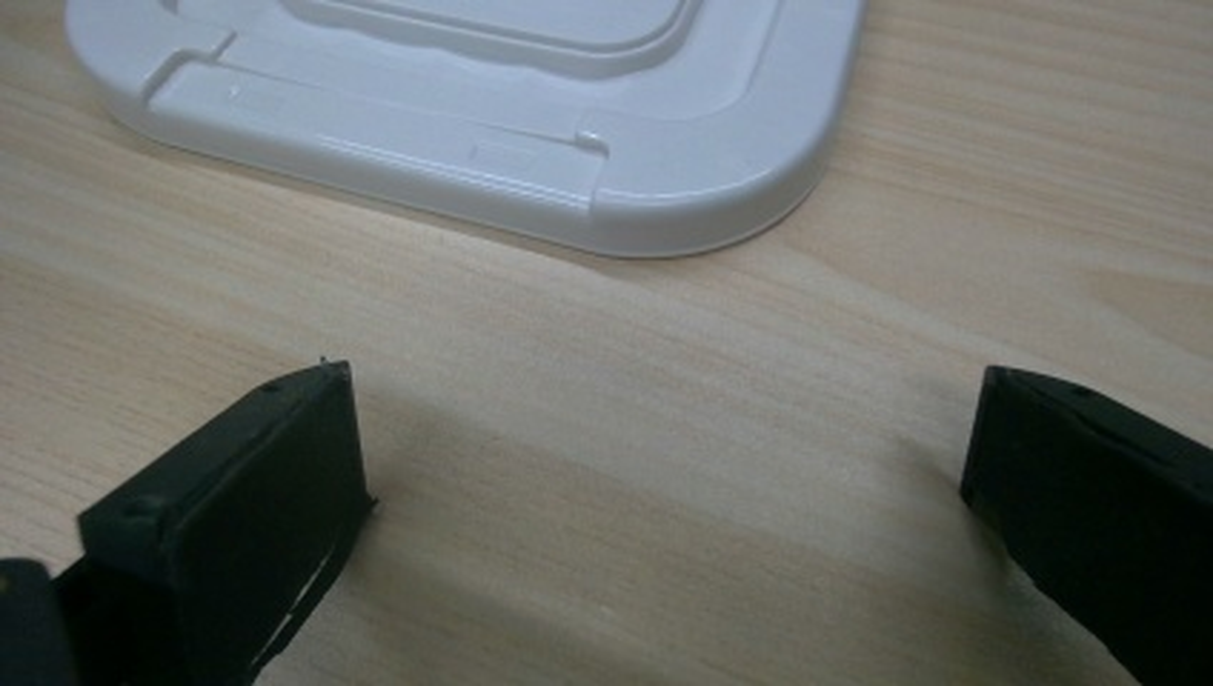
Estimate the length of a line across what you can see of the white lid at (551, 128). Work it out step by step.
Real span ≈ 14.2 cm
Edge pixels: (133, 128), (833, 128)
Span in pixels = 833 − 133 = 700 px
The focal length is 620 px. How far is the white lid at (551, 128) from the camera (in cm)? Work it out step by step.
Distance from the camera = focal length × real span ÷ span in pixels = 620 × 14.2 ÷ 700 = 12.6 cm
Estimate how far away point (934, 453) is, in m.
0.10
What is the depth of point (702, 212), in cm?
11.0
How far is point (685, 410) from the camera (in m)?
0.10
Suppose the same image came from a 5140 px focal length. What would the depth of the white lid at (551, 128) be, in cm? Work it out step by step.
Distance from the camera = focal length × real span ÷ span in pixels = 5140 × 14.2 ÷ 700 = 104.3 cm
